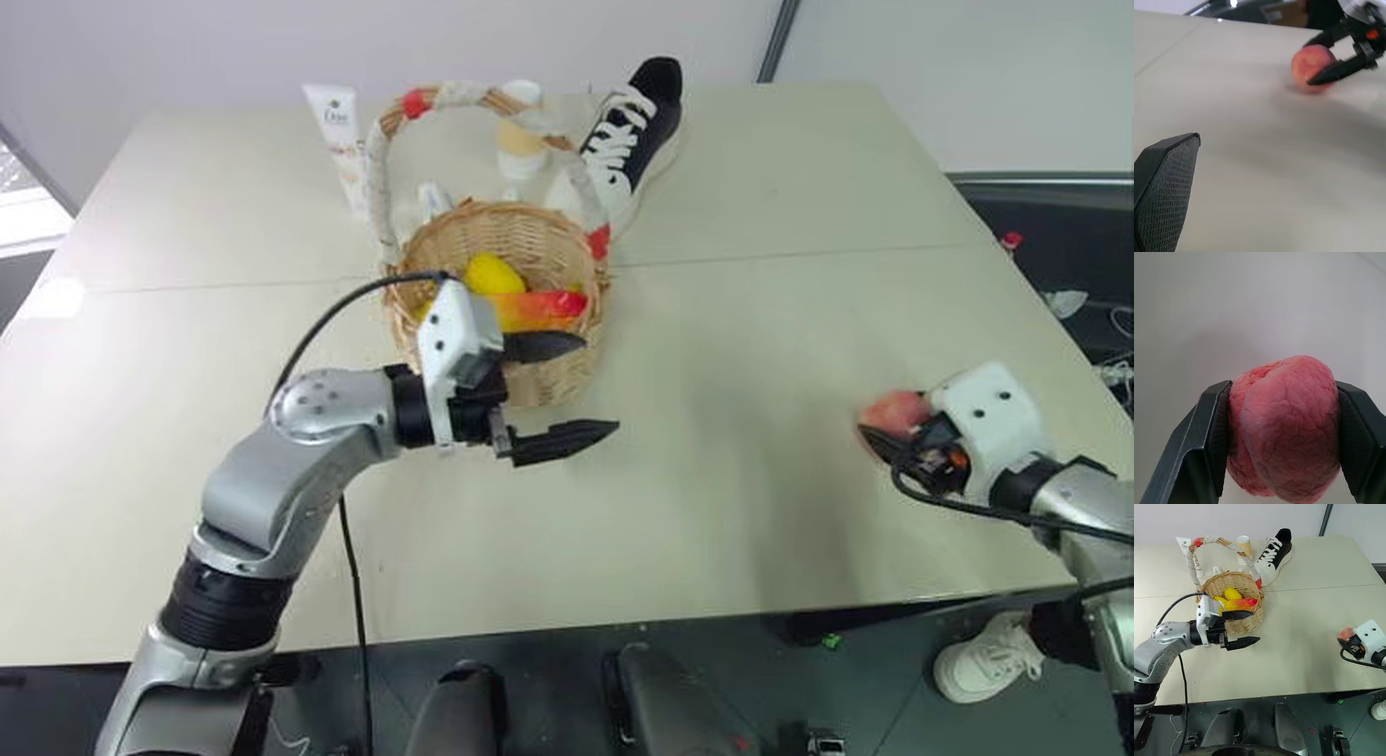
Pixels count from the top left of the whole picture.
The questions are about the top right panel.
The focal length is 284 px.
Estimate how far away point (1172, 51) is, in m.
0.480
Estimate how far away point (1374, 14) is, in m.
0.292
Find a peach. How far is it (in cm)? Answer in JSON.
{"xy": [1311, 66], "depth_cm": 35.8}
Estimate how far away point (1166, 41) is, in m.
0.512
